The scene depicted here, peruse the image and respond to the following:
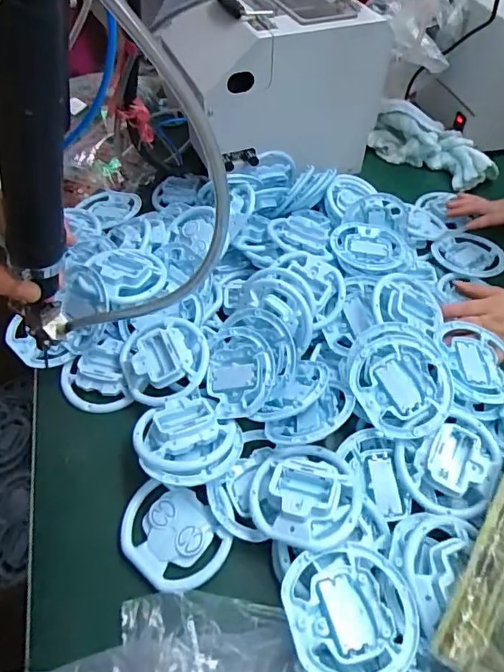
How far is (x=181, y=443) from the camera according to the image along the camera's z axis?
0.510m

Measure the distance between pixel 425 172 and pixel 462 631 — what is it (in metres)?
0.718

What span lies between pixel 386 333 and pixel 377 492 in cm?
16.3

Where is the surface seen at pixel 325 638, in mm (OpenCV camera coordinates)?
(57, 227, 415)

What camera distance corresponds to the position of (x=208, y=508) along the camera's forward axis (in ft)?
1.699

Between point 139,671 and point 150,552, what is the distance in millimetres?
86

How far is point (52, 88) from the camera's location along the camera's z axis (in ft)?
0.781

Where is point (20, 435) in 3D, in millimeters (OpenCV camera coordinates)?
(-523, 213, 1166)

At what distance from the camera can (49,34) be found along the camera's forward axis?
0.206 meters

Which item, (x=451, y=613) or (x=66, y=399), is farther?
(x=66, y=399)

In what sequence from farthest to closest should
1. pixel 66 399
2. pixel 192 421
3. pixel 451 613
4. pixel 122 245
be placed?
pixel 122 245
pixel 66 399
pixel 192 421
pixel 451 613

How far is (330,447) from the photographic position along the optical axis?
1.738 feet

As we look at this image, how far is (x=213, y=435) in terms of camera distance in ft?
1.713

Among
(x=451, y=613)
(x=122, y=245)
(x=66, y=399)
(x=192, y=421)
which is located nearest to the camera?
(x=451, y=613)

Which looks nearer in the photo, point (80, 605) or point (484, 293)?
point (80, 605)

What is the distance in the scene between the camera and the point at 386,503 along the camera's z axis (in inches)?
20.09

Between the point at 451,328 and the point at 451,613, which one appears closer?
the point at 451,613

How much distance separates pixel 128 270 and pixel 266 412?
0.784 feet

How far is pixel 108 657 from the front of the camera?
1.418ft

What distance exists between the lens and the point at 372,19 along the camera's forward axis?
0.605 metres

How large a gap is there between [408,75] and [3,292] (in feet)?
2.799

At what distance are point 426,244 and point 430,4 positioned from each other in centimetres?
35.3

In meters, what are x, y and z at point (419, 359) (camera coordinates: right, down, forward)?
(0.184, 0.022, 0.541)
